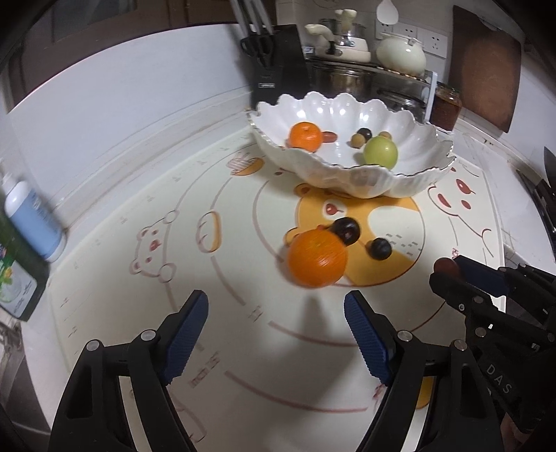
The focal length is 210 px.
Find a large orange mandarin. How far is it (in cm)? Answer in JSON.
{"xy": [317, 256], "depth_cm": 14.5}
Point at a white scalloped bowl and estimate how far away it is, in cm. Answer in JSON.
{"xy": [338, 167], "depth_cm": 16.8}
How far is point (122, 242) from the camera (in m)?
0.210
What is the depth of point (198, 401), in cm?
11.0
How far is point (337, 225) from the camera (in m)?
0.180
